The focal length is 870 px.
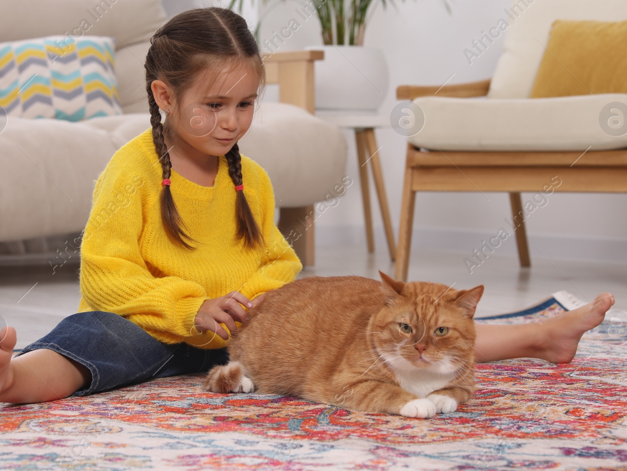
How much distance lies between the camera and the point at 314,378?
120 cm

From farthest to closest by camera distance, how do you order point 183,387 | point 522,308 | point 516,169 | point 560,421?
1. point 516,169
2. point 522,308
3. point 183,387
4. point 560,421

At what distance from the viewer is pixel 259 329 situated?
4.30ft

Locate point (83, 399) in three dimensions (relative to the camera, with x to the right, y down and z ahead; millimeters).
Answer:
(-319, 227, 1214)

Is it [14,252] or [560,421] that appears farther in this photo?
[14,252]

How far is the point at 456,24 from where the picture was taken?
3896mm

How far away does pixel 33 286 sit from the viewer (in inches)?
102

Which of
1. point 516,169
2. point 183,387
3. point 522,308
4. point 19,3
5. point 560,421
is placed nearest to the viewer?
point 560,421

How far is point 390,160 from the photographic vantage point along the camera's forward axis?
4.18m

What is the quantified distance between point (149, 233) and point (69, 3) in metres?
2.19

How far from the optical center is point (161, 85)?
139 centimetres

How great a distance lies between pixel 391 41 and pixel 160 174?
2941 millimetres

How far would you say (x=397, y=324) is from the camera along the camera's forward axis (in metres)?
1.10

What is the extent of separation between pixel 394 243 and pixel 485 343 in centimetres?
205

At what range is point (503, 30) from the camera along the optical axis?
12.4 feet

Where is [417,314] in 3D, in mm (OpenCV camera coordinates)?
(131, 99, 1102)

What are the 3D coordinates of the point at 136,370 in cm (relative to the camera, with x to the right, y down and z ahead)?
(-26, 20, 131)

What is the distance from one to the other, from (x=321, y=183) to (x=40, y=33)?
1.24 metres

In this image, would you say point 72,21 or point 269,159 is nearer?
point 269,159

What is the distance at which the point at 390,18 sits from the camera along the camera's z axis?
4136 mm

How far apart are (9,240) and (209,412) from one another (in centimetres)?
150

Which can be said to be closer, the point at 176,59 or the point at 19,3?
the point at 176,59

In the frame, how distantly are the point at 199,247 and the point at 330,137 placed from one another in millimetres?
1516
